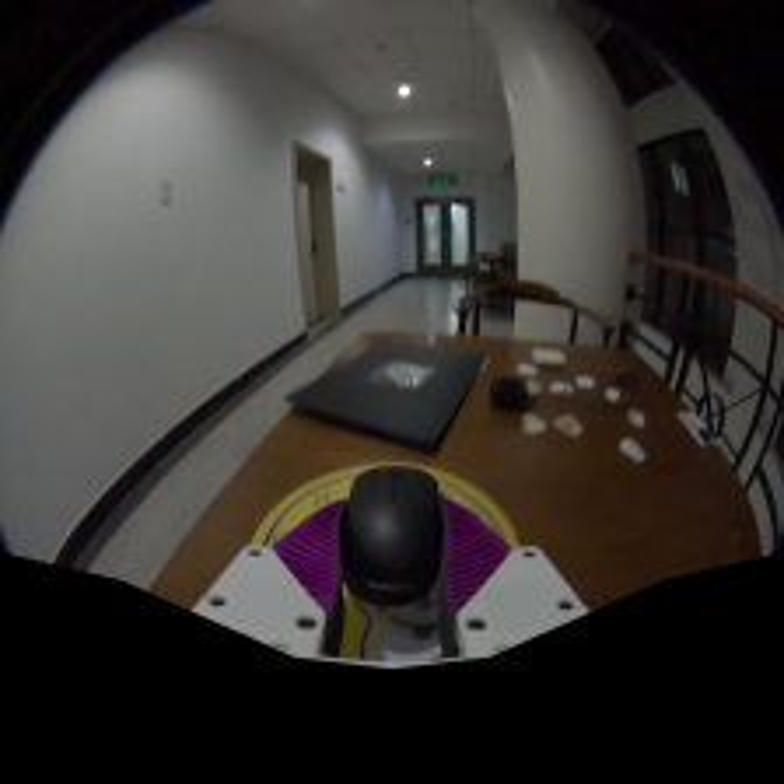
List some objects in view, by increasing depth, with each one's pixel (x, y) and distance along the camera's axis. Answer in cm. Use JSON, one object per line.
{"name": "small white object", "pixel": [257, 596], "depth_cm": 6.9}
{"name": "small white object", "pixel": [526, 596], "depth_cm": 7.0}
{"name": "yellow round mat", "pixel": [299, 505], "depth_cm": 26.8}
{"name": "small white object", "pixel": [631, 449], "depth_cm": 30.1}
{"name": "small black box", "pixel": [505, 393], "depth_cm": 39.6}
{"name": "black laptop", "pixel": [414, 397], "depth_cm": 42.7}
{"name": "small white object", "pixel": [547, 358], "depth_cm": 53.3}
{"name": "wooden chair", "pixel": [509, 288], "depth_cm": 123.2}

